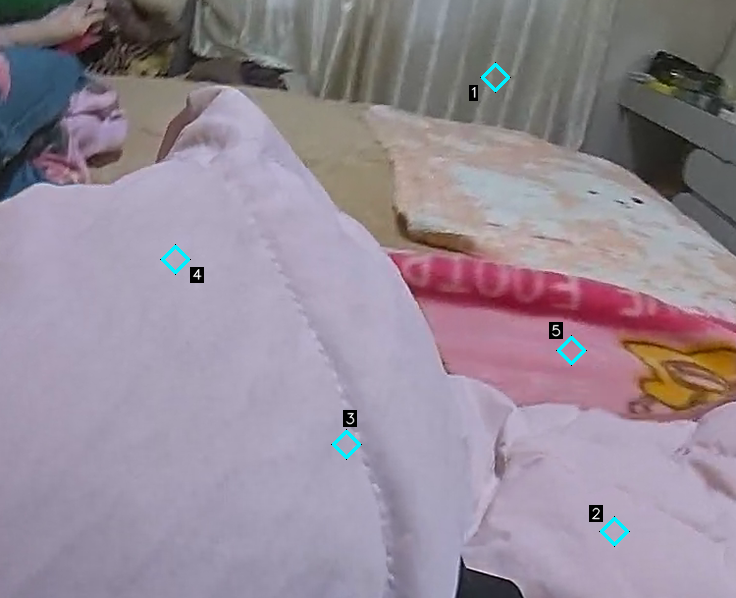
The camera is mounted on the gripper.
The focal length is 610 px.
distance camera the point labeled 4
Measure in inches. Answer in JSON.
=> {"answer_in": 2.6}
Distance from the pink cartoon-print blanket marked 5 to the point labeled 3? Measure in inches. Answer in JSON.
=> {"answer_in": 21.8}
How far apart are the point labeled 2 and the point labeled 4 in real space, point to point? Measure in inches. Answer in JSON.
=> {"answer_in": 4.1}
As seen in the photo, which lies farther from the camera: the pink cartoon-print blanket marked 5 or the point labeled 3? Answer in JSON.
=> {"answer": "pink cartoon-print blanket marked 5"}
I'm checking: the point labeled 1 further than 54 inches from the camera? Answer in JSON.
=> {"answer": true}
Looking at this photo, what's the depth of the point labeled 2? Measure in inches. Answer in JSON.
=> {"answer_in": 4.5}
